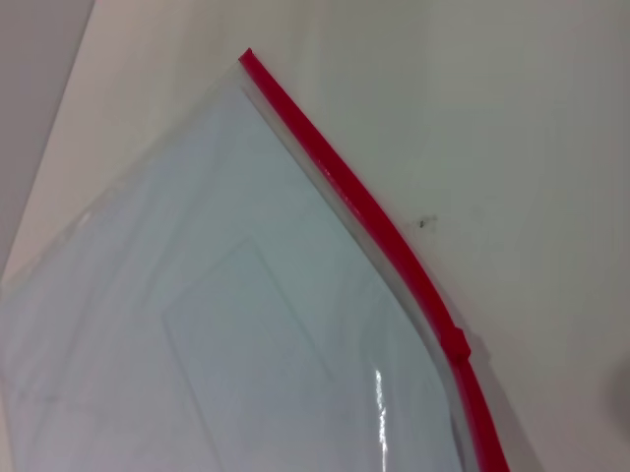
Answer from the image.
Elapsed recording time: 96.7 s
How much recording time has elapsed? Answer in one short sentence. The elapsed recording time is 96.7 s.
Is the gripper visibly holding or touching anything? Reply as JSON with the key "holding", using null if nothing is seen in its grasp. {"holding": null}
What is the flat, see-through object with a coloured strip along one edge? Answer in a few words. A clear plastic zip pouch
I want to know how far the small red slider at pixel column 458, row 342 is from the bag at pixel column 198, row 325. Around 13.8 cm.
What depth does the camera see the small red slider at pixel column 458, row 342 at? Around 22.6 cm.
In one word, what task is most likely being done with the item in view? Zipping
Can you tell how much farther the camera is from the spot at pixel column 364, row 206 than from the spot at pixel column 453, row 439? Around 6.2 cm.
